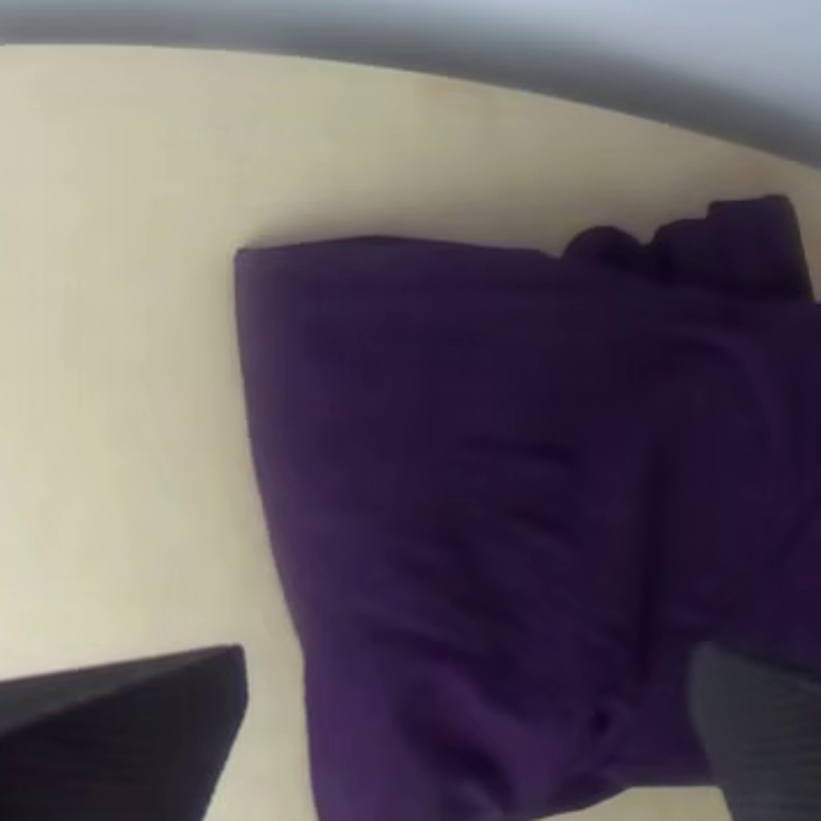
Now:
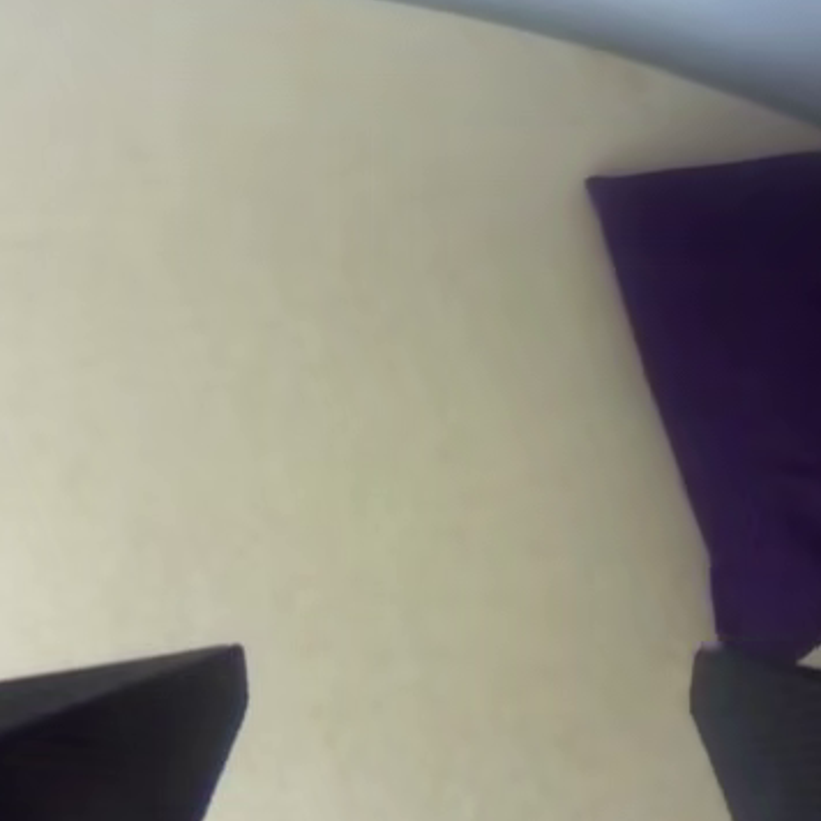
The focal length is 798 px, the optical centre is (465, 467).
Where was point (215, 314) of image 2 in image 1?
[2, 449]
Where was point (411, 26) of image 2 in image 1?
[222, 76]
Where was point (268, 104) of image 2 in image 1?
[56, 196]
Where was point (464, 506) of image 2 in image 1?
[274, 630]
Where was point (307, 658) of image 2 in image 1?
hidden
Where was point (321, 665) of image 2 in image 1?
hidden
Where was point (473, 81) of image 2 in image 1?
[291, 135]
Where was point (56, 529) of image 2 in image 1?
out of view
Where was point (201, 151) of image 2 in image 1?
out of view
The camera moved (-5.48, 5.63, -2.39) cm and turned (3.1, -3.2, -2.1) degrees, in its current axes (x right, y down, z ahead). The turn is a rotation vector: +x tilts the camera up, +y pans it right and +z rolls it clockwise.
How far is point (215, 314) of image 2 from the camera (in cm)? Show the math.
Match in image 1: (2, 449)
Lens distortion: too large to triangulate
Estimated depth ≈ 27.2 cm
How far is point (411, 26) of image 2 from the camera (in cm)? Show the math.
Match in image 1: (222, 76)
Lens distortion: too large to triangulate
Estimated depth ≈ 33.7 cm
